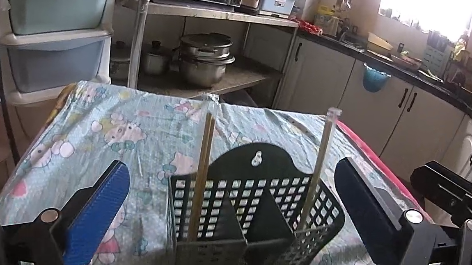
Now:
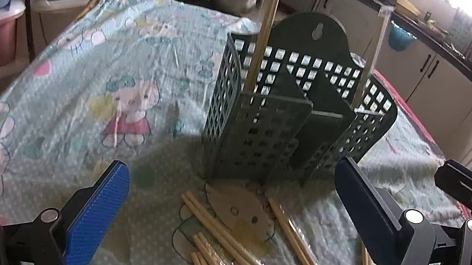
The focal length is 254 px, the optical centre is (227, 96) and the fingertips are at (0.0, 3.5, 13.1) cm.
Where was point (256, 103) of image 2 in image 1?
[194, 248]
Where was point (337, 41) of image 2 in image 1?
[279, 160]
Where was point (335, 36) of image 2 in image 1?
[276, 156]
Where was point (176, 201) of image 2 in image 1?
out of view
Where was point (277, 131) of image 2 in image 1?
[221, 259]
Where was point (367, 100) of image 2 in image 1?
[312, 213]
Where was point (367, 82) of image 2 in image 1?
[317, 188]
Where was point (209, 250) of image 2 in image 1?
out of view
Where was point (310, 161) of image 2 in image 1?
out of view
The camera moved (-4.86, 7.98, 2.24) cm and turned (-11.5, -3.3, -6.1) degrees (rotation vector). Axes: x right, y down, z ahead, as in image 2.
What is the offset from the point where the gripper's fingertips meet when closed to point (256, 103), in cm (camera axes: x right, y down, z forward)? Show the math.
Same point in image 1: (194, 248)
Lens distortion: too large to triangulate
Depth ≈ 18.2 cm
Right of the camera = (x - centre x) · depth / focal length = (256 - 227) · 18.2 / 254 = 2.1 cm
Down from the camera = (y - centre y) · depth / focal length = (103 - 96) · 18.2 / 254 = 0.5 cm
From the fingertips = (right, down, depth) - fingertips = (2.1, 0.5, 18.2) - (0.0, 3.5, 13.1) = (2.1, -3.0, 5.1) cm
Between the fingers? no
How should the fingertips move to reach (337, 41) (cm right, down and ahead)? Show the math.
Same point in image 1: (279, 160)
Lens distortion: too large to triangulate
Depth ≈ 24.3 cm
Right of the camera ≈ 11.4 cm
Down from the camera ≈ -5.7 cm
From the fingertips = (right, down, depth) - fingertips = (11.4, -5.7, 24.3) - (0.0, 3.5, 13.1) = (11.4, -9.2, 11.2) cm
Between the fingers? no
